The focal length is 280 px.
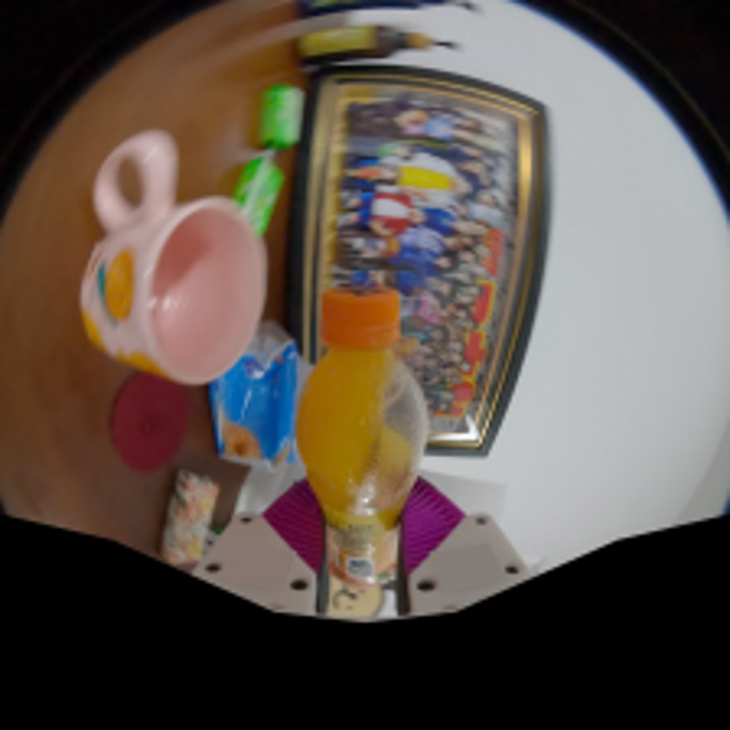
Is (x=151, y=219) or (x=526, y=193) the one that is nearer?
(x=151, y=219)

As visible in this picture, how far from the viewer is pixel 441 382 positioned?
1.426 ft

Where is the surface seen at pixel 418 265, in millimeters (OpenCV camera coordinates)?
(68, -128, 354)

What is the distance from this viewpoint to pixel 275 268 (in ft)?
1.126

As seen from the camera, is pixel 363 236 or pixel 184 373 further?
pixel 363 236

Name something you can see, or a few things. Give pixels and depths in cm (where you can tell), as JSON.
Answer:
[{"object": "pink mug", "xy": [171, 278], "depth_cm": 16.4}, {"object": "dark red disc", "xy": [151, 422], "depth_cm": 18.0}, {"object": "blue carton", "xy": [255, 399], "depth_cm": 27.1}, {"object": "brown counter", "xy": [50, 376]}]

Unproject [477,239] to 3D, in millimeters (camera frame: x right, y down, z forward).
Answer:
(148, -166, 336)

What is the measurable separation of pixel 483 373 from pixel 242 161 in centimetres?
43.7

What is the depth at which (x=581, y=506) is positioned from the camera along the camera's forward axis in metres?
0.570

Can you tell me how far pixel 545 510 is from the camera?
1.926 ft

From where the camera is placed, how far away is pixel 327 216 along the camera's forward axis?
13.31 inches

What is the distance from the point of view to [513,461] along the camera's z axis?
0.529 m

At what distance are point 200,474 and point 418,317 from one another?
338mm

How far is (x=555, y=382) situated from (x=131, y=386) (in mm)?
601

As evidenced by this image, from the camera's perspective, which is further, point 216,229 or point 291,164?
point 291,164

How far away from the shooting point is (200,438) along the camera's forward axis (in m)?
0.252

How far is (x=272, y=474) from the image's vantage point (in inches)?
13.97

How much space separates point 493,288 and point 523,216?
11.7cm
